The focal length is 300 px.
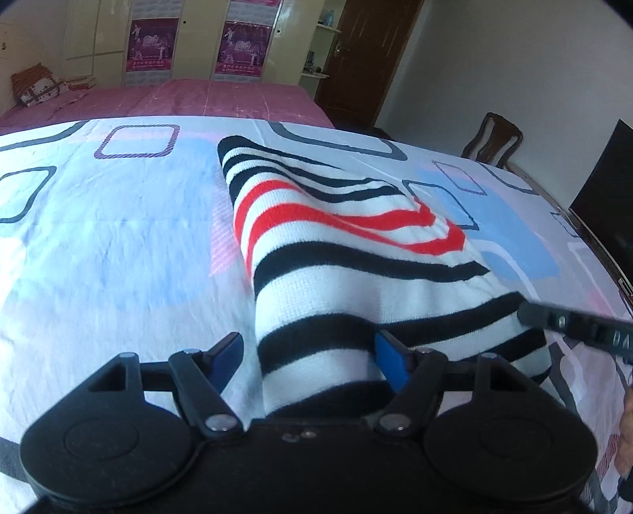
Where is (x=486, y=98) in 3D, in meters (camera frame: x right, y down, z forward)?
(1.540, -1.485, 1.911)

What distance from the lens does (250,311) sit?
0.20m

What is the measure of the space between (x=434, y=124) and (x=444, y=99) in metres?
0.30

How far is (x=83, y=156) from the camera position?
0.28 meters

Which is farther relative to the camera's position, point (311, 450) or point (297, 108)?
point (297, 108)

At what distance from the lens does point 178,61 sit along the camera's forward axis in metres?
1.75

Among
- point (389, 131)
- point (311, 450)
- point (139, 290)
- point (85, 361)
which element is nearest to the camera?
point (311, 450)

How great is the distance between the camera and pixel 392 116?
316.9 cm

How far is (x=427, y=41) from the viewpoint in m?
2.38

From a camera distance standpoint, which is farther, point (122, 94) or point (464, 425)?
point (122, 94)

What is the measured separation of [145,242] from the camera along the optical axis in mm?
215

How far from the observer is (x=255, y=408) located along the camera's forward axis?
0.15 metres

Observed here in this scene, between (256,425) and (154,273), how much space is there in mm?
179

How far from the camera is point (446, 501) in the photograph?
0.04m

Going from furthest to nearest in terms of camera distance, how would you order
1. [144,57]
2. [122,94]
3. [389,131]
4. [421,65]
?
[389,131], [421,65], [144,57], [122,94]

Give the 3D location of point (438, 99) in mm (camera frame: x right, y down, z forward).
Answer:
(1310, -1733, 2439)

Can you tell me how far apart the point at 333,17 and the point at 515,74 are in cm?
177.5

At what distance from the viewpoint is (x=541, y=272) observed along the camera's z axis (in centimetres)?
38.3

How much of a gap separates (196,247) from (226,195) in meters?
0.08

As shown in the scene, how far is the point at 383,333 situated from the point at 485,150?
8.247 ft

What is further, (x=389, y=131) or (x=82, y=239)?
(x=389, y=131)

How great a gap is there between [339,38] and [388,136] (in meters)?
1.38

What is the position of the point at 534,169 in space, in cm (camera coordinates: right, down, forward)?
(167.3, -73.7, 162.6)
